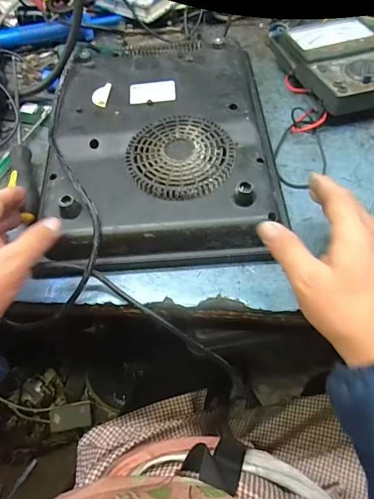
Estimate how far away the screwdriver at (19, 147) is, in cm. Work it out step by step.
Opposite edges: (12, 61), (37, 217)
True span parallel to the image plane ~ 20.2 cm
Span in pixels = sqrt((37 - 12)**2 + (217 - 61)**2) = 158 px
Focal length ~ 390 px
Depth = focal length * true span / span in pixels = 390 * 20.2 / 158 = 49.9 cm
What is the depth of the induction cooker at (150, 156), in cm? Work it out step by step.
Opposite edges: (39, 205), (286, 205)
True span parallel to the image plane ~ 29.8 cm
Span in pixels = 286 - 39 = 247 px
Depth = focal length * true span / span in pixels = 390 * 29.8 / 247 = 47.1 cm
